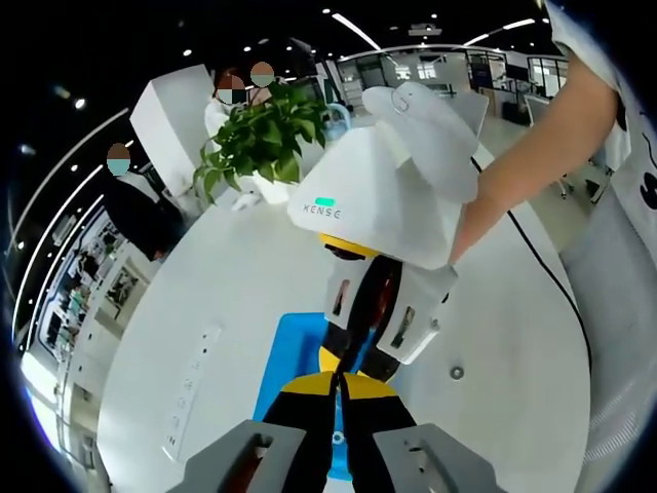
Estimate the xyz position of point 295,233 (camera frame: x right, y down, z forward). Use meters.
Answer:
(-0.094, -0.064, 0.464)

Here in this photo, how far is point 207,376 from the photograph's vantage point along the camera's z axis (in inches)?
11.28

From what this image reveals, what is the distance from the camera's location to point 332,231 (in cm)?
9.2

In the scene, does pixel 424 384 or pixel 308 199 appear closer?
pixel 308 199

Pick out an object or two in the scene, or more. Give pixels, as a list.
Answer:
- potted plant (270, 139)

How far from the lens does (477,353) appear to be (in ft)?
0.661

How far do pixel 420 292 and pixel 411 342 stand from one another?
0.112 feet

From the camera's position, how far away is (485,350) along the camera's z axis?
20.0cm

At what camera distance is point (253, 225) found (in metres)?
0.557

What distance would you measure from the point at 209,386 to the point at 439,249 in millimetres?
381

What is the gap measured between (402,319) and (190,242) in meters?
0.788

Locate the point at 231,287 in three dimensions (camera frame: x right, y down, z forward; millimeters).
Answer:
(-224, 51, 415)

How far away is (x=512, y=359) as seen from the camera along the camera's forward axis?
17.6 centimetres

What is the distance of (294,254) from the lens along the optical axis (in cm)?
41.9

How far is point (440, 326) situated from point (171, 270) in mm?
773

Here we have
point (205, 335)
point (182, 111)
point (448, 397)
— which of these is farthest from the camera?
point (182, 111)

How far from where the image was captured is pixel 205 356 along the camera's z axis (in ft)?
1.032
